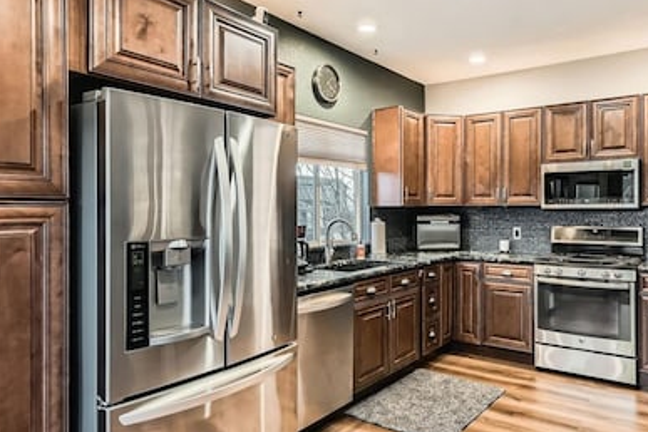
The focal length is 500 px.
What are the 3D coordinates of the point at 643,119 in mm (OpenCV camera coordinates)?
(2621, -788, 3855)

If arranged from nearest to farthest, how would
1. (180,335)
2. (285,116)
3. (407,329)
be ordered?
(180,335)
(285,116)
(407,329)

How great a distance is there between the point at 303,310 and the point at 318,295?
0.17 m

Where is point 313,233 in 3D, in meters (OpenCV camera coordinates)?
(-0.07, 0.14, 4.22)

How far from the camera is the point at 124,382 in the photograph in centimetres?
188

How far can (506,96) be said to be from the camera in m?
4.94

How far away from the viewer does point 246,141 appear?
225 centimetres

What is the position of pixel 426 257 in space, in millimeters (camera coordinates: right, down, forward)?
(954, 376, 4565)

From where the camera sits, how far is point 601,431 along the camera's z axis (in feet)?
9.75

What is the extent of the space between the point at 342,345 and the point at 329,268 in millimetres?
808

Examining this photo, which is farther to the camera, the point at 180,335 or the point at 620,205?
the point at 620,205

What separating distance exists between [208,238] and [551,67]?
4.00 meters

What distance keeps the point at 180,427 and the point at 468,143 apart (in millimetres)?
3776

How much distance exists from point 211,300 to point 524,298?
121 inches

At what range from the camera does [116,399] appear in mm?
1859

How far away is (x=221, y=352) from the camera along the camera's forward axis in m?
2.18

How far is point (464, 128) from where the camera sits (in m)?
4.86

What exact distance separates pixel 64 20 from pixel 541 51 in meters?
3.79

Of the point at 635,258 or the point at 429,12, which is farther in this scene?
the point at 635,258

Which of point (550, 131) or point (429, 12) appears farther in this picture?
point (550, 131)

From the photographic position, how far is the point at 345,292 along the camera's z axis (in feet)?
10.6

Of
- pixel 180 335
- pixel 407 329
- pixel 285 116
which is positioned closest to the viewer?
pixel 180 335

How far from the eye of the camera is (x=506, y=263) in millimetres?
4333
